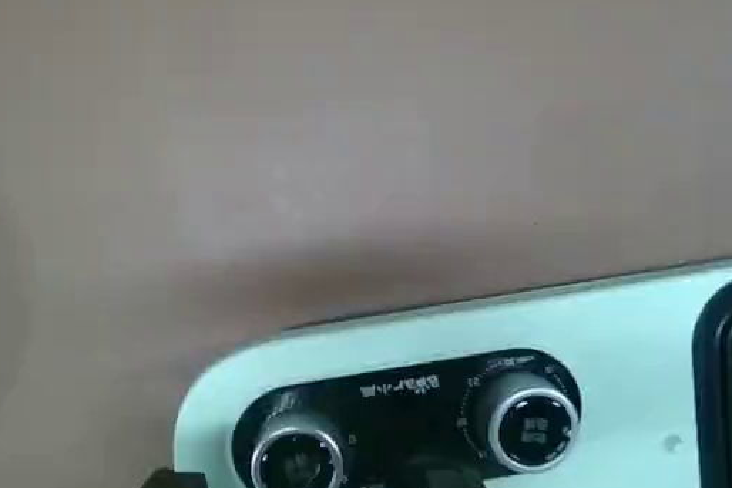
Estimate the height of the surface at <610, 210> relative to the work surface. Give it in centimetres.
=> 0.0 cm
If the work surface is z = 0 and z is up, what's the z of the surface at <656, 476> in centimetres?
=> 5.4 cm
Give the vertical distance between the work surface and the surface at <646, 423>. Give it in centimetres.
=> 5.4 cm
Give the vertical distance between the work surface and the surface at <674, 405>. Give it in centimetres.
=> 5.4 cm
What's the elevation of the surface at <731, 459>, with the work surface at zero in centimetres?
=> 5.4 cm
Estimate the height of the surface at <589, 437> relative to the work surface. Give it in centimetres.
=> 5.4 cm
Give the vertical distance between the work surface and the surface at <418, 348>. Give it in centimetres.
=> 5.4 cm
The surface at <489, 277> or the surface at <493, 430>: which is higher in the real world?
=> the surface at <493, 430>
